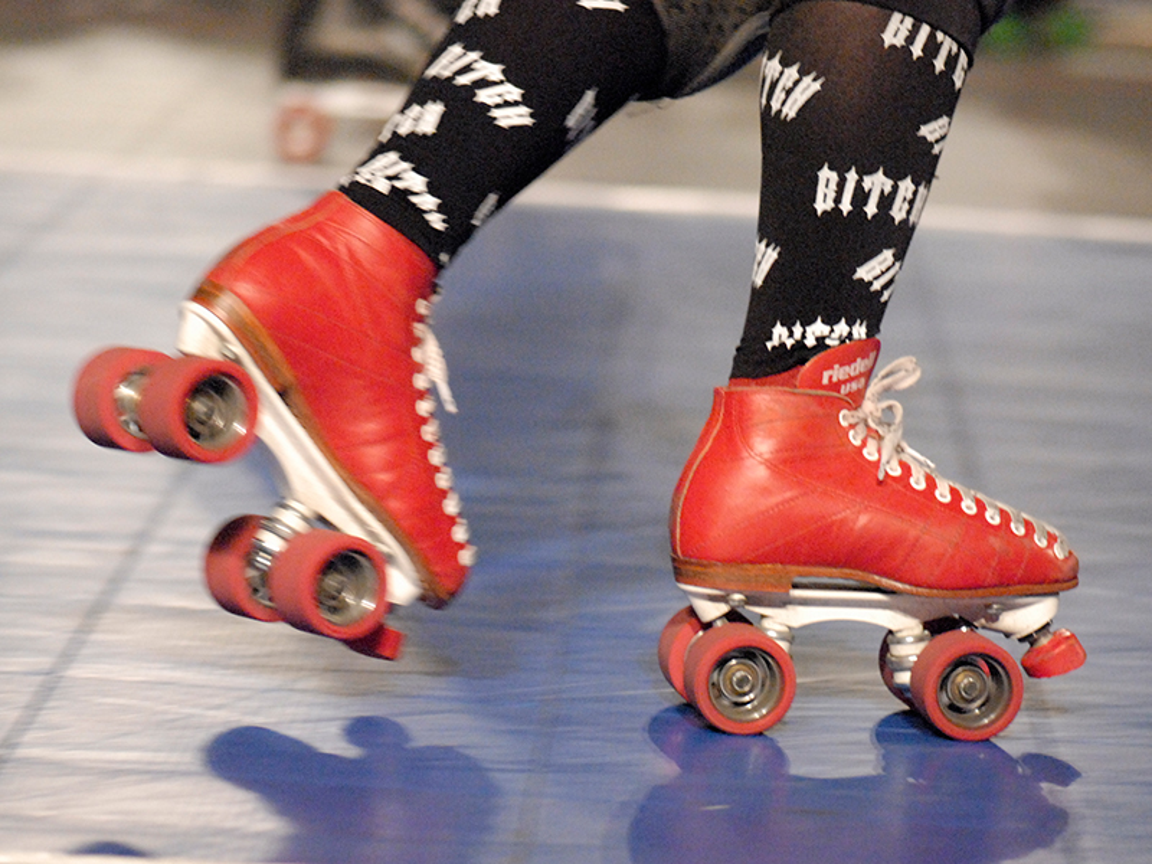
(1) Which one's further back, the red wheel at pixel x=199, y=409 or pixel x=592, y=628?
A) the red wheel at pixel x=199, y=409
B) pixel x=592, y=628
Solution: B
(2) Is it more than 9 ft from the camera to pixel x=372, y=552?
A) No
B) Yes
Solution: A
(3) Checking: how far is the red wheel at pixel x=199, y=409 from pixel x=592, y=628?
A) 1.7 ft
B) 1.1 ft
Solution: B
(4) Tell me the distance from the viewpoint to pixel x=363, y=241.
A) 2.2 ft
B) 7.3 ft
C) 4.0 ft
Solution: C
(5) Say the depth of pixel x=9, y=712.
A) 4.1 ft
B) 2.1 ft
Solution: A
